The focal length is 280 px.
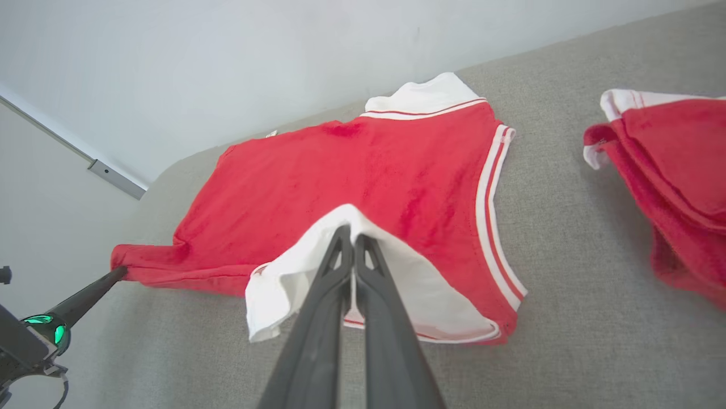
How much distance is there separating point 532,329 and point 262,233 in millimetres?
261

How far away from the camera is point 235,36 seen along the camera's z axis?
514mm

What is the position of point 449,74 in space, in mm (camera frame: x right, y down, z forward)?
(118, -173, 370)

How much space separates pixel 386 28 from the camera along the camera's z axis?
1.530 feet

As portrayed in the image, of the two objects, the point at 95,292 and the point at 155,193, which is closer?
the point at 95,292

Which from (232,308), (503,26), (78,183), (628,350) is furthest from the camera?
(78,183)

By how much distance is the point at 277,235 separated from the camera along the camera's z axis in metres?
0.297

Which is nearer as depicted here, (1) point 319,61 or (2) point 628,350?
(2) point 628,350

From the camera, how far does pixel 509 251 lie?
0.655 feet

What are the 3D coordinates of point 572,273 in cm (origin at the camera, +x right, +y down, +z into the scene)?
(13.8, 4.6, 17.8)

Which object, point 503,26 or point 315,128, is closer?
point 315,128

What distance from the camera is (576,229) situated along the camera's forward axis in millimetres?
190

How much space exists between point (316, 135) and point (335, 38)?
225 millimetres

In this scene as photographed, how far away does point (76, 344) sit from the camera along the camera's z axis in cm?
38.8

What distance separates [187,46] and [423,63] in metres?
0.469

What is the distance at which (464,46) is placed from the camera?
1.543 ft

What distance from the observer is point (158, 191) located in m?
0.543

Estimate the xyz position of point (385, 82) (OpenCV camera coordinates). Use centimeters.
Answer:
(4.7, -23.8, 54.6)

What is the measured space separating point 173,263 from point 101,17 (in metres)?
0.557

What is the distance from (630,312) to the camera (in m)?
0.157

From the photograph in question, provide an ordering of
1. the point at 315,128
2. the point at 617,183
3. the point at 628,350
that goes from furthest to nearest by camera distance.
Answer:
the point at 315,128 > the point at 617,183 > the point at 628,350

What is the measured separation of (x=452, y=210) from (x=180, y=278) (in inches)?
11.47

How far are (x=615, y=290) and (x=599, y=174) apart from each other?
0.289 feet
